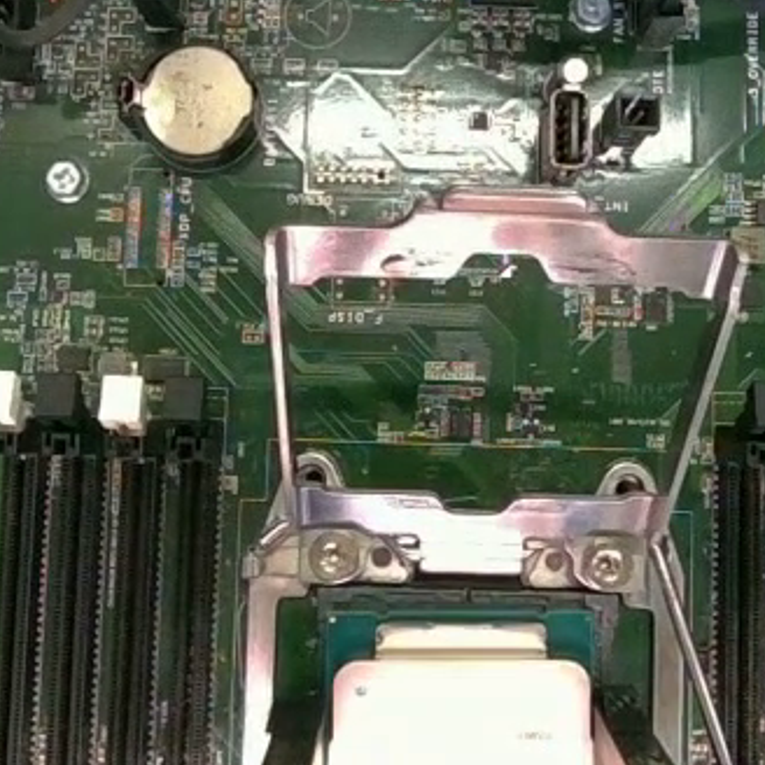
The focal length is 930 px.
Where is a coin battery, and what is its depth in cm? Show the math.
Pixel: (192, 99)
Endpoints: (157, 53), (229, 165)
Apparent size = √((229 - 157)² + (165 - 53)²) = 133 px
True size ≈ 2.3 cm
Distance from the camera = focal length × true size / apparent size = 930 × 2.3 / 133 = 16.1 cm
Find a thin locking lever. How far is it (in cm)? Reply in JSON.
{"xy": [700, 679], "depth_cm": 15.8}
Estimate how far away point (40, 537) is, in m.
0.16
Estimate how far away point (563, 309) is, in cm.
16.6
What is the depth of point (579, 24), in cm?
17.1
